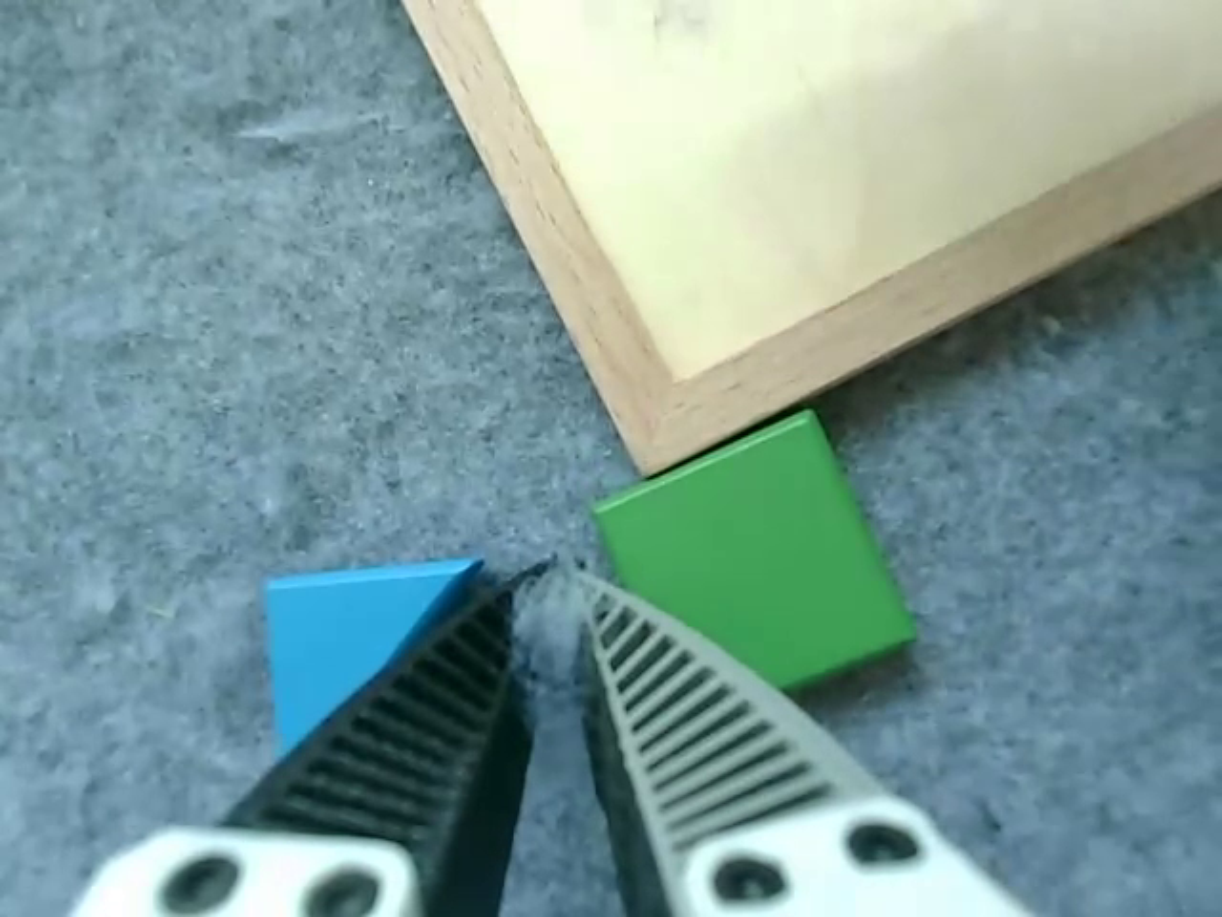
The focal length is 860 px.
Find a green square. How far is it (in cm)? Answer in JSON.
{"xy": [755, 560], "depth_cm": 12.0}
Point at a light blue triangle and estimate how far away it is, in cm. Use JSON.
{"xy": [352, 619], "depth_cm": 12.9}
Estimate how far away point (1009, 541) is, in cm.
12.3
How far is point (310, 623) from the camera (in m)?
0.13
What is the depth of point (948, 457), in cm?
12.5
